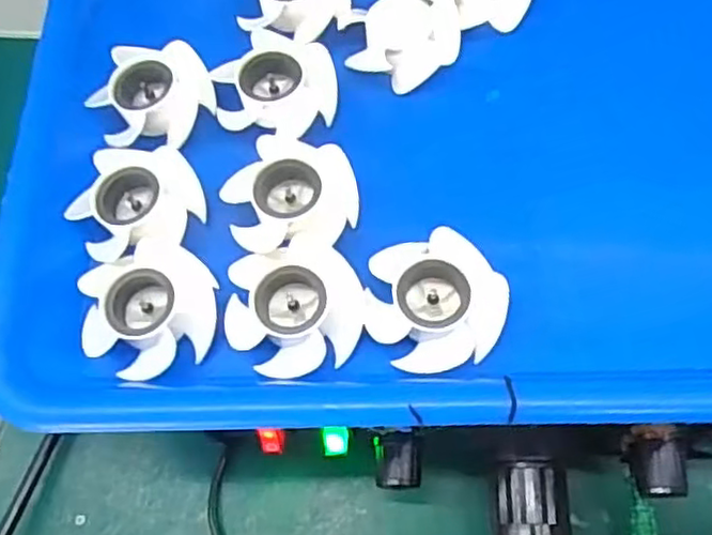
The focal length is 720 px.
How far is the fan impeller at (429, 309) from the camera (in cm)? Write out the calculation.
Opposite edges: (439, 226), (439, 373)
Real size ≈ 4.7 cm
Apparent size = 373 - 226 = 147 px
Depth = focal length * real size / apparent size = 720 * 4.7 / 147 = 23.0 cm
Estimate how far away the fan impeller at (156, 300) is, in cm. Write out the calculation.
Opposite edges: (145, 238), (145, 381)
Real size ≈ 4.6 cm
Apparent size = 381 - 238 = 143 px
Depth = focal length * real size / apparent size = 720 * 4.6 / 143 = 23.2 cm
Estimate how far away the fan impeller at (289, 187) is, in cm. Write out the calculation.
Opposite edges: (219, 196), (359, 196)
Real size ≈ 4.7 cm
Apparent size = 359 - 219 = 140 px
Depth = focal length * real size / apparent size = 720 * 4.7 / 140 = 24.2 cm
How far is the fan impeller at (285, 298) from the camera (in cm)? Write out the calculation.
Opposite edges: (297, 234), (297, 377)
Real size ≈ 4.5 cm
Apparent size = 377 - 234 = 143 px
Depth = focal length * real size / apparent size = 720 * 4.5 / 143 = 22.7 cm
